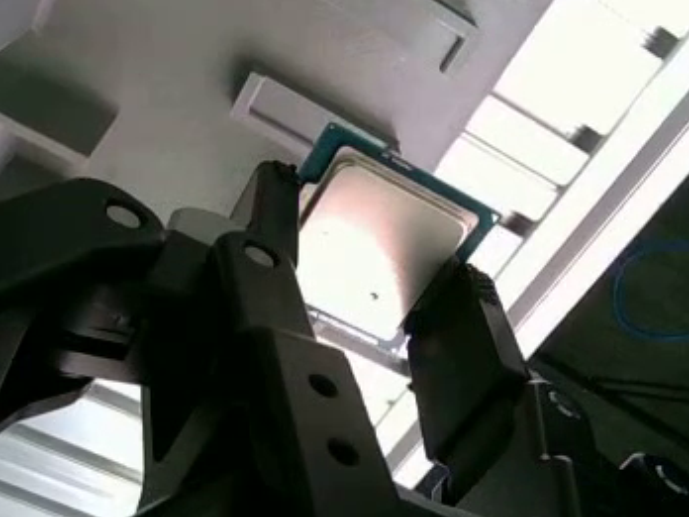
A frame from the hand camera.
Input: Looking at this photo, is point [36, 183] farther from the camera than the cpu at [391, 242]?
Output: yes
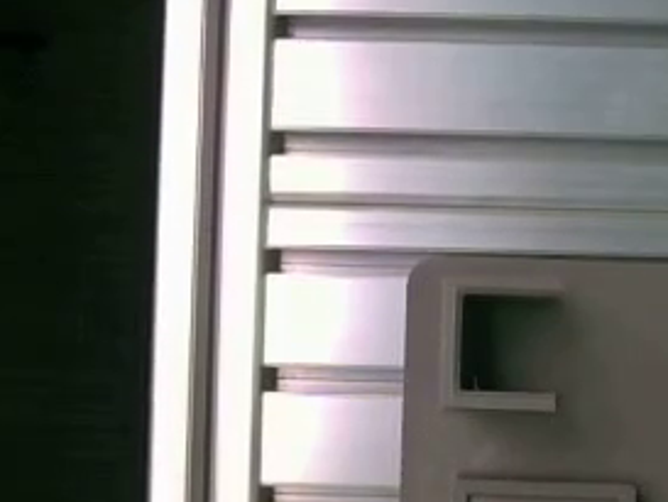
Input: Looking at this photo, is point [265, 292] farther from the camera than point [23, 466]?
Output: no
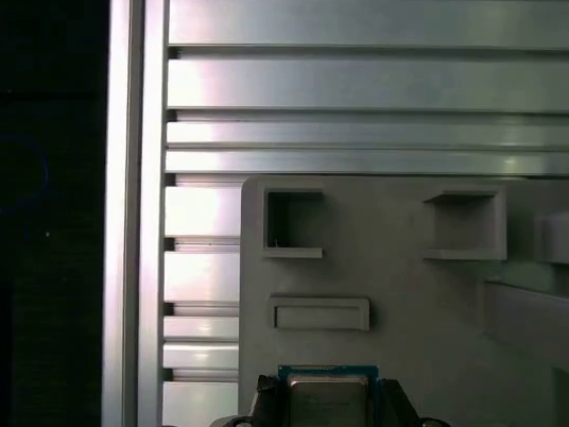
Input: Looking at this photo, is the cpu at [329, 415] farther from the camera than the shallow rectangular pocket at [320, 311]?
Output: no
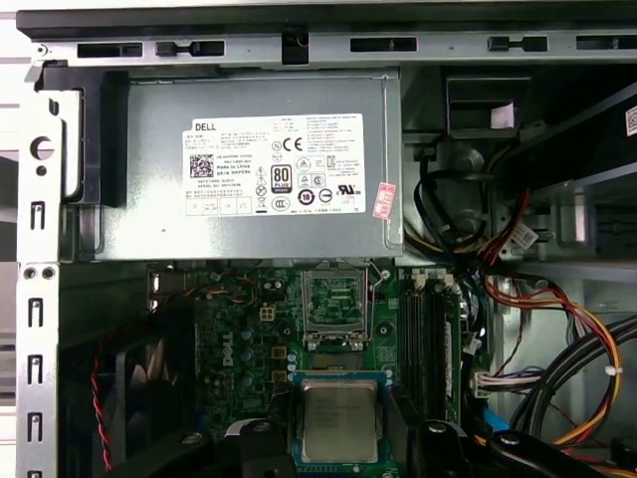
Input: Looking at this photo, is the grey power box at [150, 130] farther from the camera than the motherboard at [250, 340]?
Output: no
